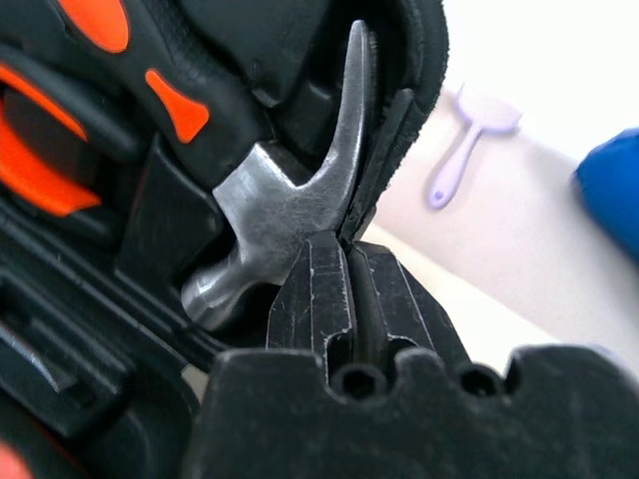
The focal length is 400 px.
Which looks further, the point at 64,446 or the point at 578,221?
the point at 578,221

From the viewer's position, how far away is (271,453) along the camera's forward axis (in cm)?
4.8

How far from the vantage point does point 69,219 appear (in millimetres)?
152

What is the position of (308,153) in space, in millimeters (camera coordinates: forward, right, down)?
(114, -2, -25)

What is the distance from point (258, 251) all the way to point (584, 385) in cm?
9.4

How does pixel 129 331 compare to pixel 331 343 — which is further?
pixel 129 331

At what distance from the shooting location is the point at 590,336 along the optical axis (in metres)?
0.240

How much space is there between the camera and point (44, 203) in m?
0.149

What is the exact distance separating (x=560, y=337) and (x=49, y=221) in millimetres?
271

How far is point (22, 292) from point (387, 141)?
142mm

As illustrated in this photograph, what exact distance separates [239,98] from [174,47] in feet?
0.073

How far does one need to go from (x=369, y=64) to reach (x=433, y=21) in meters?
0.018

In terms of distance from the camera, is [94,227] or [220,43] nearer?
[220,43]

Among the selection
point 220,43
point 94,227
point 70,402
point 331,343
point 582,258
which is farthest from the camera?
point 582,258

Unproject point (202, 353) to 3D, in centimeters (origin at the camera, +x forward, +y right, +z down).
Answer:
(15.0, -4.3, 4.4)

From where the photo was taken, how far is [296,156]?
0.115 meters

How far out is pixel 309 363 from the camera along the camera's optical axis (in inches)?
2.36

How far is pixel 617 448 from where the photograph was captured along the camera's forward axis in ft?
0.154

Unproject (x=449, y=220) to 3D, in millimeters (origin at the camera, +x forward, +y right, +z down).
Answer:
(284, 97, -13)

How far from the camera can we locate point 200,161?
0.395 feet

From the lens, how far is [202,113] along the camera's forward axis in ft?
0.370

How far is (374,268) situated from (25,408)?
0.124 metres

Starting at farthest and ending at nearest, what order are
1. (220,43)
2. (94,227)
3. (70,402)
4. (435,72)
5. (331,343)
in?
(94,227) → (70,402) → (220,43) → (435,72) → (331,343)
